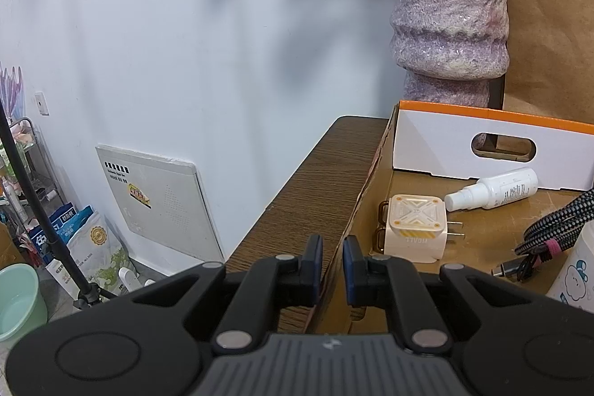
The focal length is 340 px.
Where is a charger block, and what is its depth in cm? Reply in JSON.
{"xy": [418, 235], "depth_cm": 21.9}
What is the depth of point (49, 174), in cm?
108.6
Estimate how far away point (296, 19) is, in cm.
46.9
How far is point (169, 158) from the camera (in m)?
0.720
